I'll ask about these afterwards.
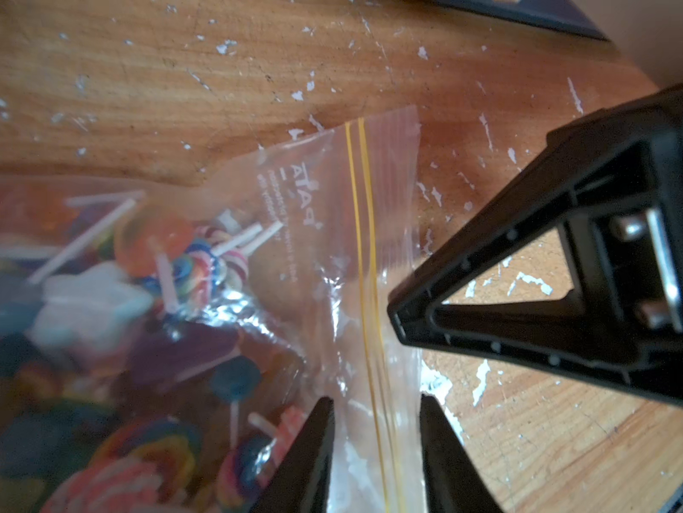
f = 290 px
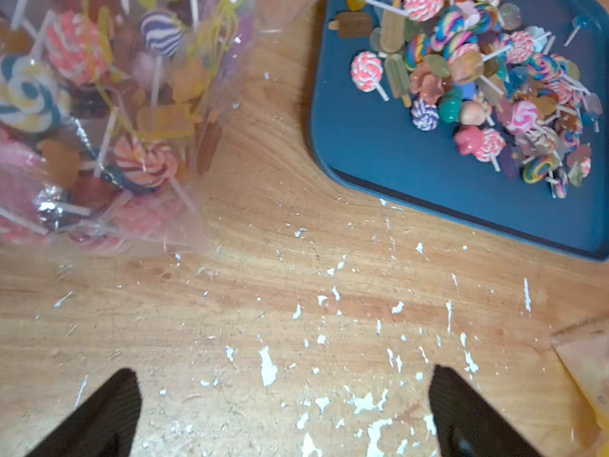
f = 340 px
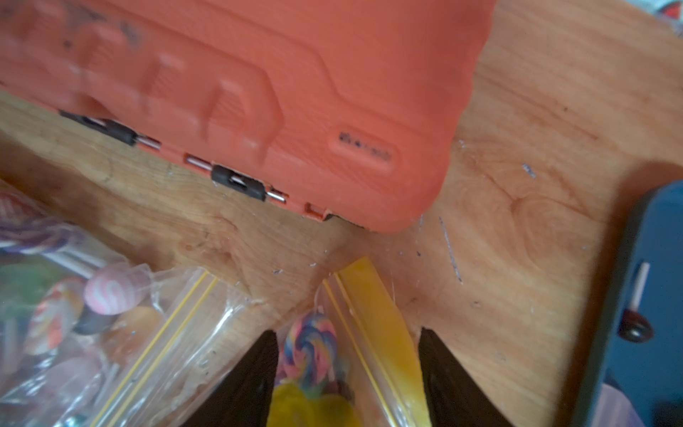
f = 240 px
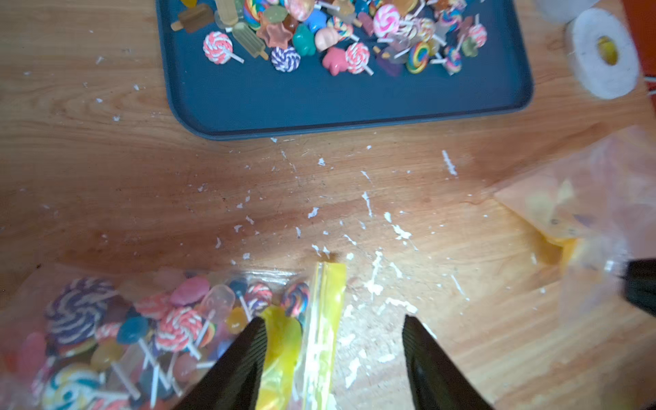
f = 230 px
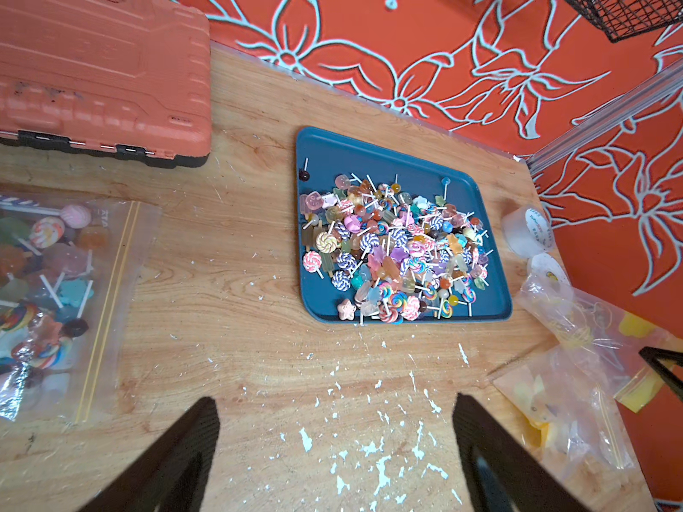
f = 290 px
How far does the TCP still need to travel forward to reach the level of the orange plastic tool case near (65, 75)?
22.8 centimeters from the fingertips.
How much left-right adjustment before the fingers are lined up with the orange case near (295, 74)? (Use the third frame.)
About 1.7 centimeters to the left.
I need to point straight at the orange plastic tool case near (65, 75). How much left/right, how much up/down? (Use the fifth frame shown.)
That's 23.7 centimeters to the left and 10.1 centimeters up.
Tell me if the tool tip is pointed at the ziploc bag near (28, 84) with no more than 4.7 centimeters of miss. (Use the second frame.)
Nope
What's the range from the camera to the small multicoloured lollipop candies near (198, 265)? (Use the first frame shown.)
I'd estimate 9.7 centimeters.
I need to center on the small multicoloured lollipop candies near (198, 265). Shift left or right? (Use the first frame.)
left
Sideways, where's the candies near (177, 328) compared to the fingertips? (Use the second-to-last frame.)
Close to 9.7 centimeters to the left.
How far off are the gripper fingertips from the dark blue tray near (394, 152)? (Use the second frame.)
Looks like 18.6 centimeters.
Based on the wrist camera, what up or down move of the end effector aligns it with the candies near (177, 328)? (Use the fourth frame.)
I'd say 4.5 centimeters down.
